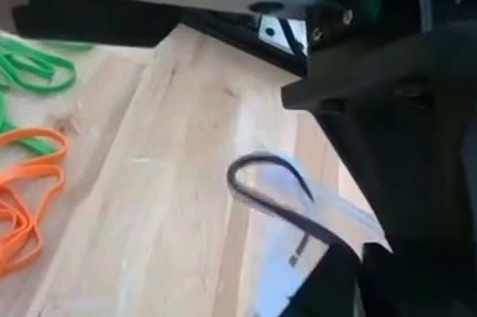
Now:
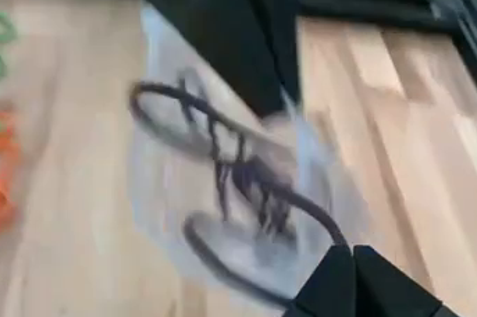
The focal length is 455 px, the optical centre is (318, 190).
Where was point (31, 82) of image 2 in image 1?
[97, 105]
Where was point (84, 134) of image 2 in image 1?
[137, 178]
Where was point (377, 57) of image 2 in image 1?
hidden
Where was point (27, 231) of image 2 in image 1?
[49, 280]
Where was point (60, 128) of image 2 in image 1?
[114, 165]
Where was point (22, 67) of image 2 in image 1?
[92, 85]
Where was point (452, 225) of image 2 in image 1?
out of view
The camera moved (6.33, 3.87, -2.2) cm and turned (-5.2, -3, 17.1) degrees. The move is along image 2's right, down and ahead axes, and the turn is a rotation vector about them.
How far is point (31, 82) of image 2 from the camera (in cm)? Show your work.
Same point in image 1: (97, 105)
Lens distortion: small
Without the rotation = (97, 105) rotated by (5.2, 3, -17.1) degrees = (102, 130)
Disparity in x = 102 - 31 = 71 px
Pixels from centre = 102 - 318 = -216 px
Depth = (focal length × move right - pixels from centre × move ahead) / disparity = (455 × 6.33 - (-216) × (-2.2)) / 71 = (2880.15 - 475.2) / 71 = 2404.95 / 71 = 33.9 cm
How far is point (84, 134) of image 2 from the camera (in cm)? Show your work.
Same point in image 1: (137, 178)
Lens distortion: small
Without the rotation = (137, 178) rotated by (5.2, 3, -17.1) degrees = (162, 187)
Disparity in x = 162 - 84 = 78 px
Pixels from centre = 162 - 318 = -156 px
Depth = (focal length × move right - pixels from centre × move ahead) / disparity = (455 × 6.33 - (-156) × (-2.2)) / 78 = (2880.15 - 343.2) / 78 = 2536.95 / 78 = 32.5 cm
